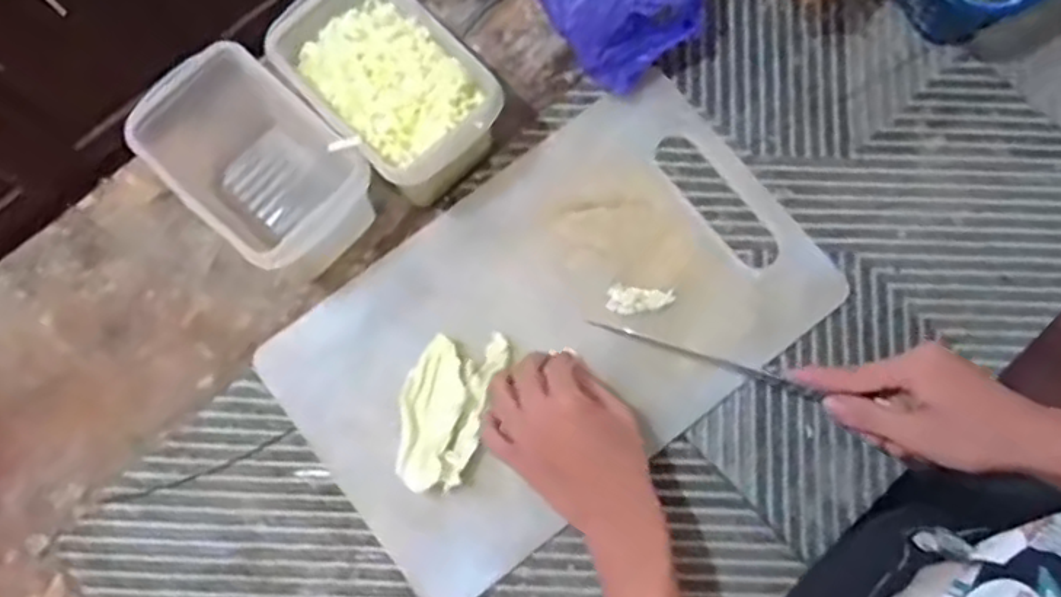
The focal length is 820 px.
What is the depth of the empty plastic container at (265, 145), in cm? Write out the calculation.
Opposite edges: (162, 77), (346, 250)
Physical size ≈ 18.9 cm
Size in the image = √((346 − 162)² + (250 − 77)²) = 253 px
Depth = focal length × physical size / size in the image = 820 × 18.9 / 253 = 61.3 cm
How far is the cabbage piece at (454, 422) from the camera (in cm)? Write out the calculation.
Opposite edges: (499, 332), (441, 489)
Physical size ≈ 12.4 cm
Size in the image = √((499 − 441)² + (489 − 332)²) = 167 px
Depth = focal length × physical size / size in the image = 820 × 12.4 / 167 = 60.9 cm
